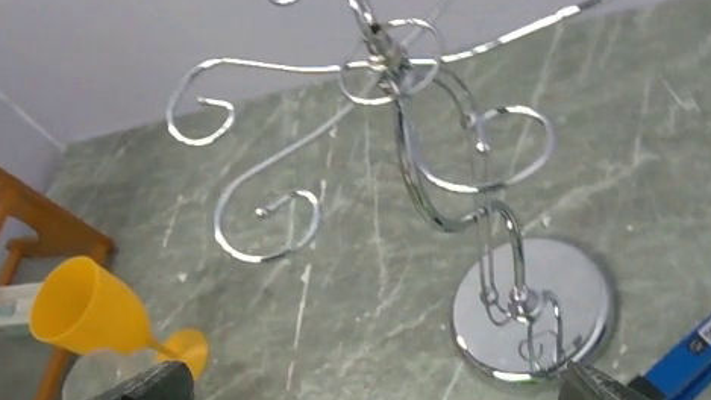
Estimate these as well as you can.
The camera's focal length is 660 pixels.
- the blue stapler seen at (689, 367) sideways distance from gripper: Right 8.5 inches
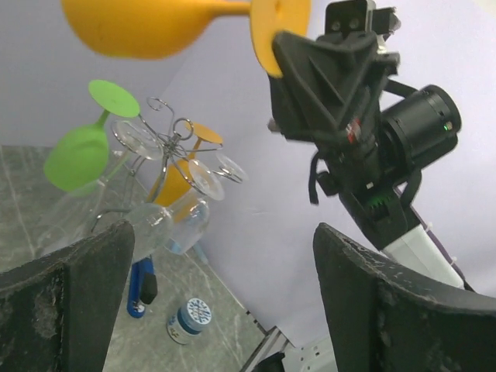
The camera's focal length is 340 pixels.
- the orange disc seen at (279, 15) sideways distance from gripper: Right 1.2 inches
